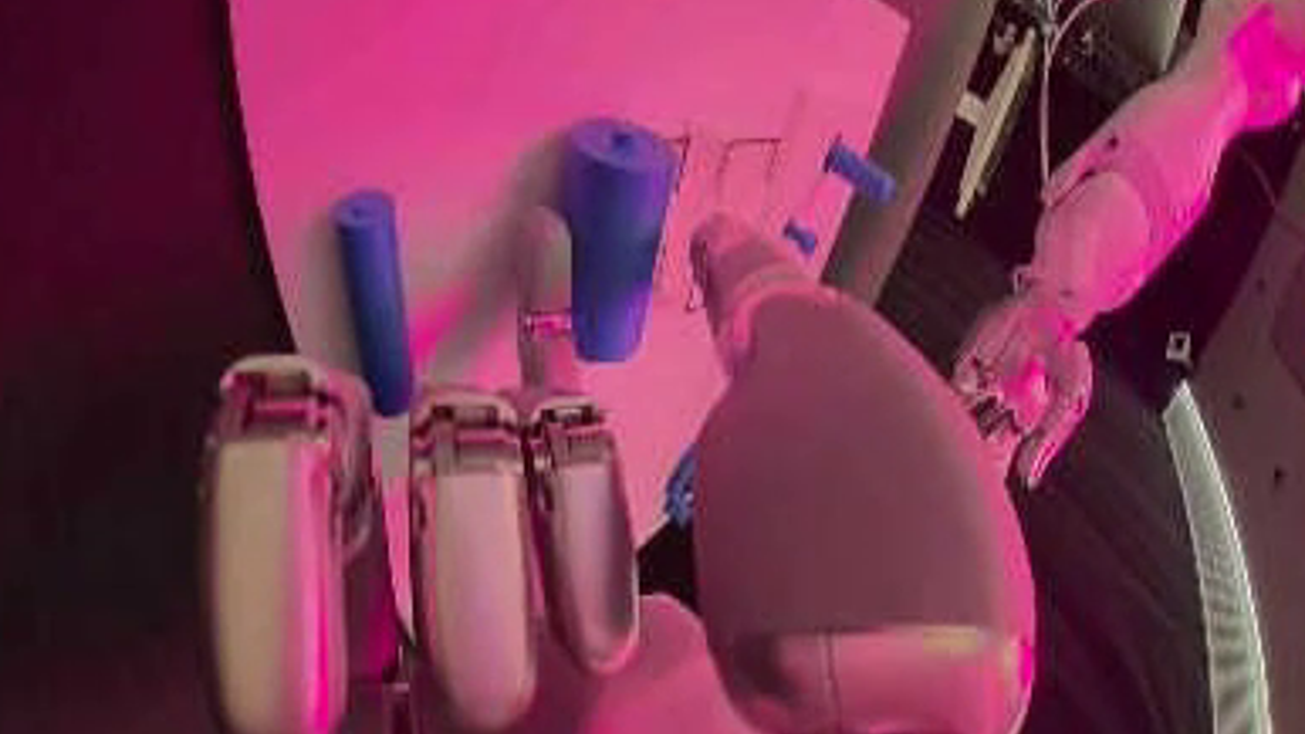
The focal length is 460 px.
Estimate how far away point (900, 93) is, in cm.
33.5
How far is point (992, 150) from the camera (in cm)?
128.3
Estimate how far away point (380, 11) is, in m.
0.081
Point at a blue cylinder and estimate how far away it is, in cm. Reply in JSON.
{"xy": [366, 224], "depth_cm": 8.5}
